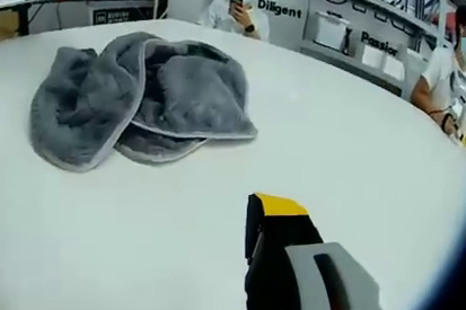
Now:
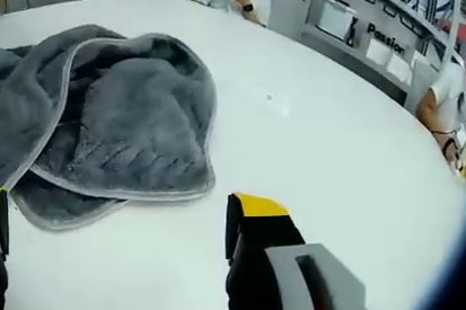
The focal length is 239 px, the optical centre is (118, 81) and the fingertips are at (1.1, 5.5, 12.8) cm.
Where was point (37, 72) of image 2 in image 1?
[116, 60]
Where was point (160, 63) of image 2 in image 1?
[202, 58]
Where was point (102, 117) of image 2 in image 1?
[175, 87]
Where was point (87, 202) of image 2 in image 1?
[178, 142]
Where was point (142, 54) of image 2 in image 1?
[184, 54]
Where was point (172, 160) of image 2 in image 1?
[227, 115]
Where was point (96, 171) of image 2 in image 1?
[181, 120]
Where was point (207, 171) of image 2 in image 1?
[250, 124]
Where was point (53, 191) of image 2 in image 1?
[151, 136]
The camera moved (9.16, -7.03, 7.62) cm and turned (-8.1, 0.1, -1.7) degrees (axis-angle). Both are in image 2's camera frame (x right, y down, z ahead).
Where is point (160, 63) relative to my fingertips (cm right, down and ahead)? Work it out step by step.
In image 1: (202, 58)
Lens distortion: too large to triangulate
Depth: about 29.7 cm
Right of the camera: about 5.4 cm
Down from the camera: about -2.3 cm
Offset = (right, down, depth) - fingertips = (5.4, -2.3, 29.7) - (1.1, 5.5, 12.8) = (4.3, -7.8, 16.9) cm
Between the fingers? no
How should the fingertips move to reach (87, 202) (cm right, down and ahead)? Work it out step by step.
In image 1: (178, 142)
Lens distortion: too large to triangulate
Depth: about 18.7 cm
Right of the camera: about -2.7 cm
Down from the camera: about 10.5 cm
Offset = (right, down, depth) - fingertips = (-2.7, 10.5, 18.7) - (1.1, 5.5, 12.8) = (-3.8, 5.0, 5.9) cm
Between the fingers? no
